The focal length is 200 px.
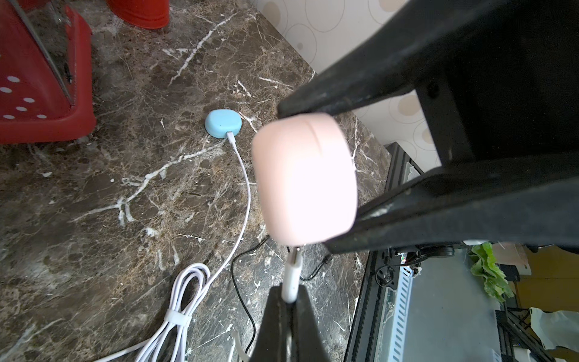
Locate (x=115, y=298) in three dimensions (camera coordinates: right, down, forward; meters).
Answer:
(-0.186, 0.120, 0.220)

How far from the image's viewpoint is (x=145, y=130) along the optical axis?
0.958 feet

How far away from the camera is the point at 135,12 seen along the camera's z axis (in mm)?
325

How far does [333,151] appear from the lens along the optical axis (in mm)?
57

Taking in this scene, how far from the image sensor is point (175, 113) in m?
0.32

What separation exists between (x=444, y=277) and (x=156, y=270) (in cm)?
64.9

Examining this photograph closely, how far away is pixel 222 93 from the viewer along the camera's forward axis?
1.253 ft

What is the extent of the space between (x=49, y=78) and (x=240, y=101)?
0.25m

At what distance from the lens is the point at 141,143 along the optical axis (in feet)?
0.93

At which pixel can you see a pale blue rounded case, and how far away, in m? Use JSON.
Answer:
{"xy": [222, 124], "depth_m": 0.328}

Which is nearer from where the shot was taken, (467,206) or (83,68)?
(467,206)

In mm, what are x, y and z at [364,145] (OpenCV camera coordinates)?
(214, -92, 558)

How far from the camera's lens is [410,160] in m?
0.64

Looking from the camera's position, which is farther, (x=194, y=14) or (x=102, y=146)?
(x=194, y=14)

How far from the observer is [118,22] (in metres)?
0.33

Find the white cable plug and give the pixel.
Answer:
(291, 274)

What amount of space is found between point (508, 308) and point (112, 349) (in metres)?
0.98

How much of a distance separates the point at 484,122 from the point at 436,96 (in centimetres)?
2.2
